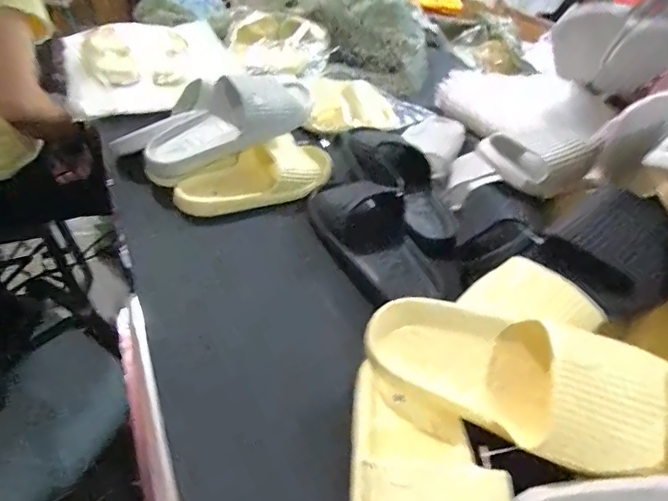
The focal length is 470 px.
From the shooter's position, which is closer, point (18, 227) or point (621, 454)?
point (621, 454)

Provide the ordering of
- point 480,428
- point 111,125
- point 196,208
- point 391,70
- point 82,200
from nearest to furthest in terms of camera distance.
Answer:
1. point 480,428
2. point 196,208
3. point 111,125
4. point 82,200
5. point 391,70

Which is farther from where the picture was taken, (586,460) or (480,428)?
(480,428)

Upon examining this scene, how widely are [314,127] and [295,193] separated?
0.174m

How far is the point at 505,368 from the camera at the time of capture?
1.337ft

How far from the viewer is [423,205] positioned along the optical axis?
0.693 meters

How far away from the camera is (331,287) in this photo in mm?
661

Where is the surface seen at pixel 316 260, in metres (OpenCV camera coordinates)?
(-0.025, 0.014, 0.653)

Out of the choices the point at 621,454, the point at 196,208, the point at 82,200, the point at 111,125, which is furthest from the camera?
the point at 82,200

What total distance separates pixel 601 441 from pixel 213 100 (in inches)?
23.93

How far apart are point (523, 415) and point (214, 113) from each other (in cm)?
55.6

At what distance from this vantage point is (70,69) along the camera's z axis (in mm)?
861

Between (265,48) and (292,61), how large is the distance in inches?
2.65

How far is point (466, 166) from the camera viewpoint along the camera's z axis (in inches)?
29.18

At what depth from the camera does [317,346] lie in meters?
0.679

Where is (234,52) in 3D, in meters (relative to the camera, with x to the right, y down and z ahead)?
(-0.241, -0.477, 1.102)

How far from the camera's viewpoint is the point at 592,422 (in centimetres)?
34.2

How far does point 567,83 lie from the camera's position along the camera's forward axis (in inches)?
41.46

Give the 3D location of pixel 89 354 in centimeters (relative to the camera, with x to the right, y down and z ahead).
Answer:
(-44.0, 18.7, 80.0)

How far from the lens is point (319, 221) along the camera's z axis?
62.0 cm

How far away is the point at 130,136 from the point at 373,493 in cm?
56.5

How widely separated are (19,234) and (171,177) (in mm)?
663
